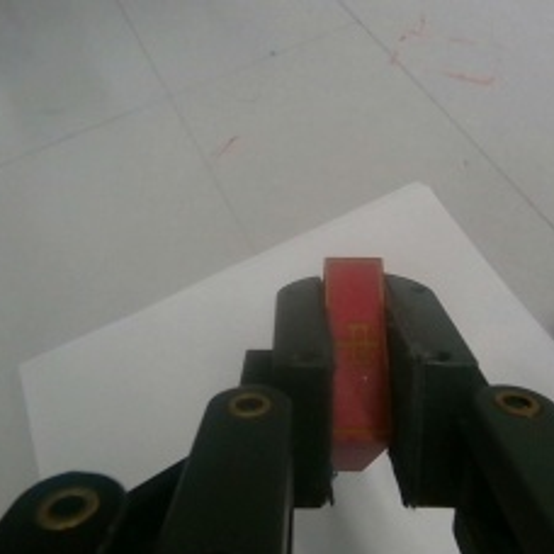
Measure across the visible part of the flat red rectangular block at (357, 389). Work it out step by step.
Real size ≈ 4.1 cm
Opposite edges: (353, 257), (361, 471)
Apparent size = √((361 − 353)² + (471 − 257)²) = 214 px
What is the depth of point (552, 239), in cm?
17.3
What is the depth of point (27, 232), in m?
0.195
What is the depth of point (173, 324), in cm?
17.0
